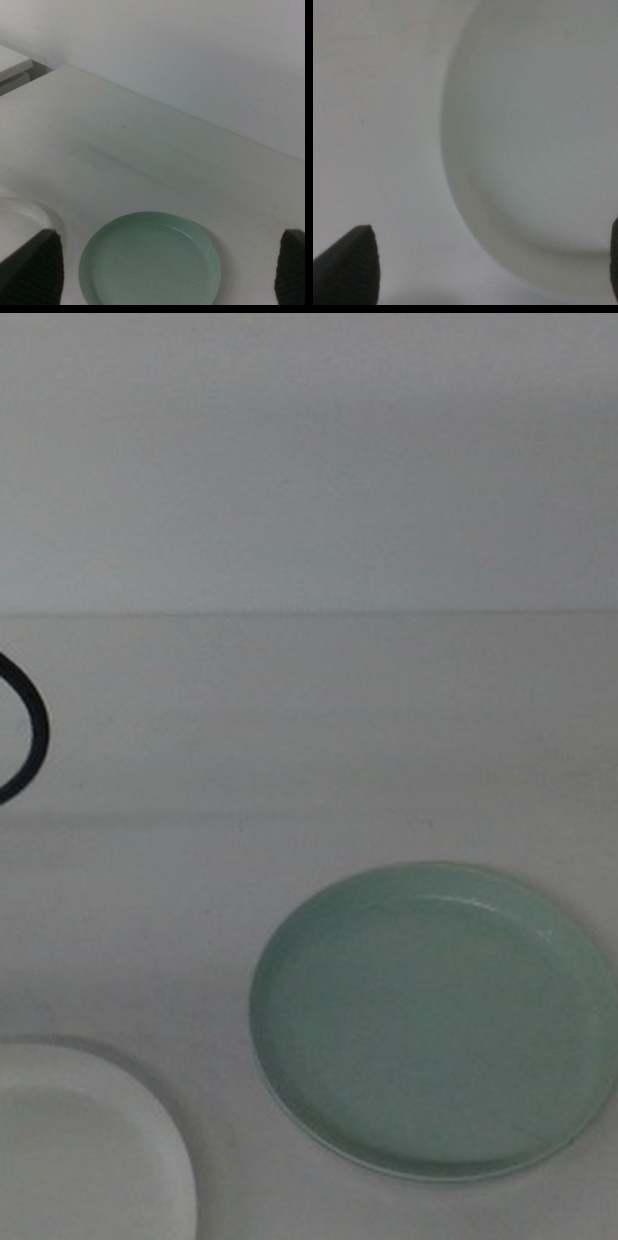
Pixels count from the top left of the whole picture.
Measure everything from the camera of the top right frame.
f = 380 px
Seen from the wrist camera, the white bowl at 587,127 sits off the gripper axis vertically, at 0.6 inches up.
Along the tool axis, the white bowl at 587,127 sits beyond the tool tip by 3.2 inches.
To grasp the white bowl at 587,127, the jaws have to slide right.
